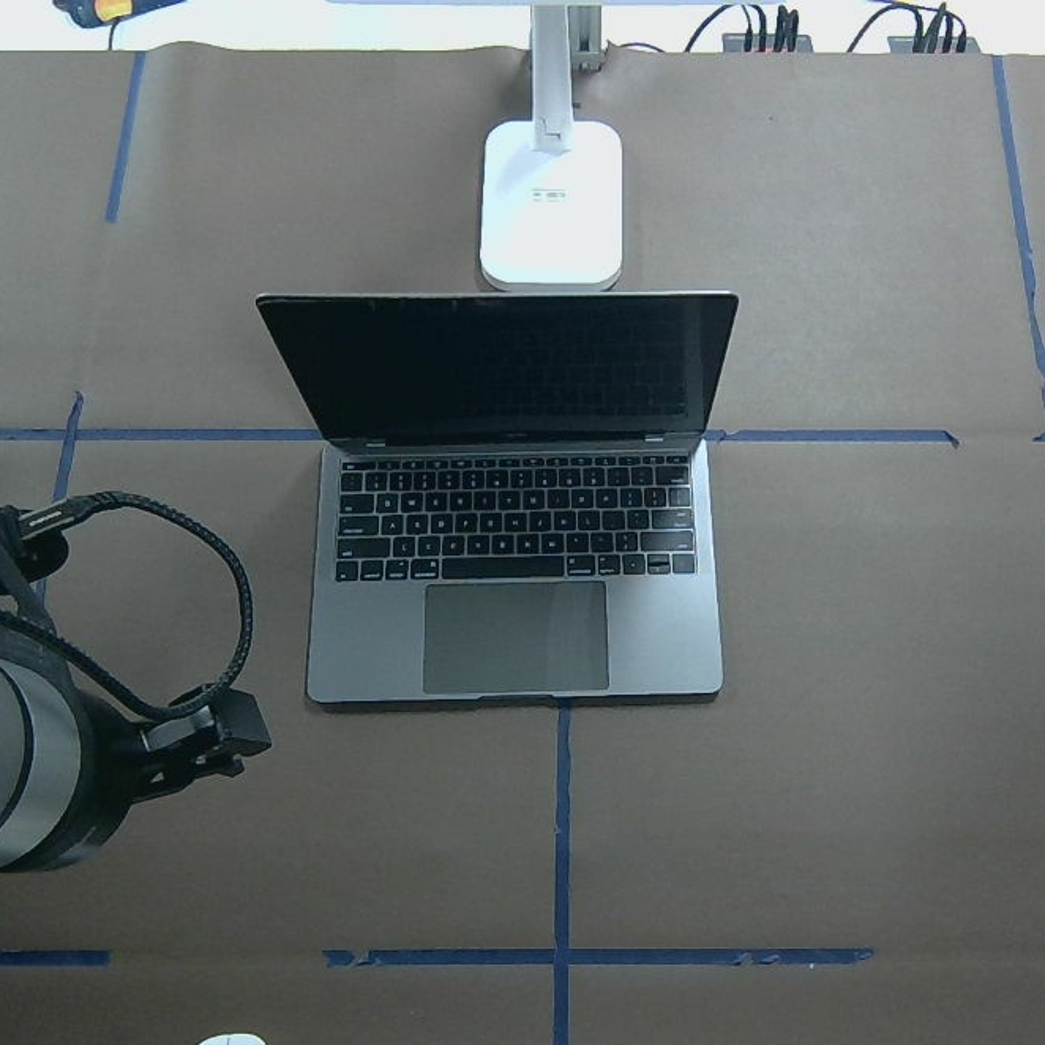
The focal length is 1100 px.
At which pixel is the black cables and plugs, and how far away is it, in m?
(936, 32), 1.134 m
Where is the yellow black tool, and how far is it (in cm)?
(92, 14), 119.1 cm
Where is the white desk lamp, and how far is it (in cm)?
(551, 183), 96.0 cm
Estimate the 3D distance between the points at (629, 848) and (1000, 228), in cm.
62.9
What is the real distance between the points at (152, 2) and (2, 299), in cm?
46.7
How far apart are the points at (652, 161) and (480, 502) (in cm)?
36.9
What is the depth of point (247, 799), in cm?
79.2
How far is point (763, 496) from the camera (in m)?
0.884
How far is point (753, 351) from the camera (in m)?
0.928
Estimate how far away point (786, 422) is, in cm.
90.1
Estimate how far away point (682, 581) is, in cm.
84.3
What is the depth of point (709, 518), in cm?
86.2
